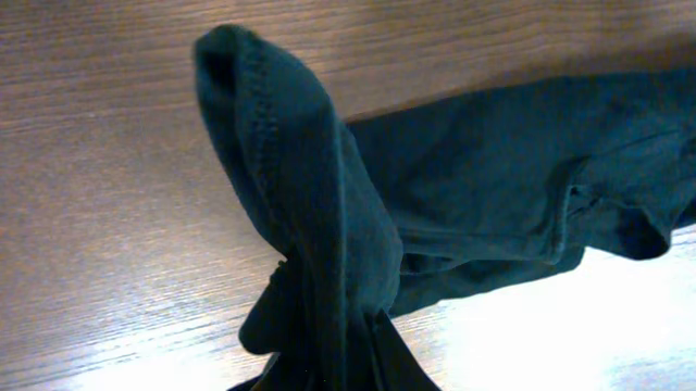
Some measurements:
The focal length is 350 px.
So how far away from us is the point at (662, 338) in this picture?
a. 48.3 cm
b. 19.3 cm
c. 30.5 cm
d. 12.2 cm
c.
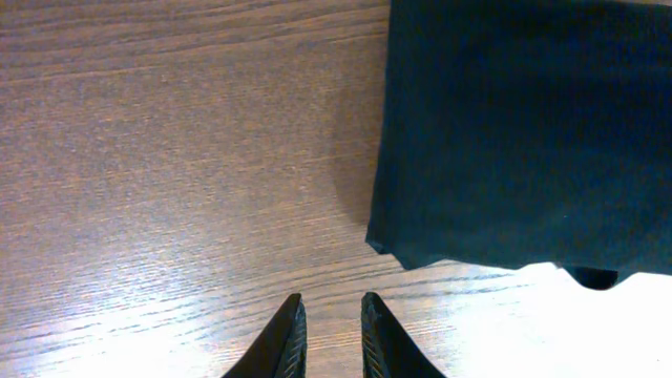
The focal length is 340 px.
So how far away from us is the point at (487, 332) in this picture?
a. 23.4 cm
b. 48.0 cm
a.
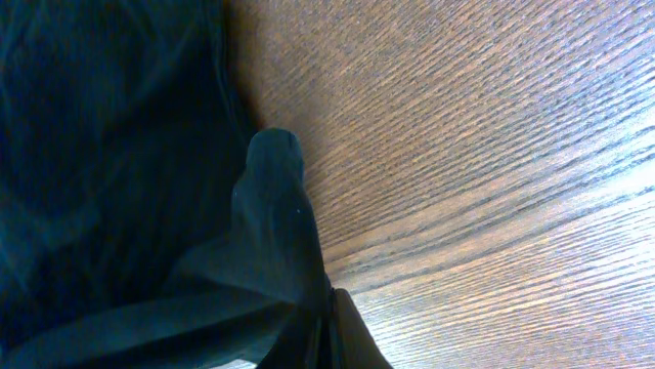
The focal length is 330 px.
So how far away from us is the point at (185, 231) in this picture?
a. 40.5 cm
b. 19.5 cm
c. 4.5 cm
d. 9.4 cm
b.
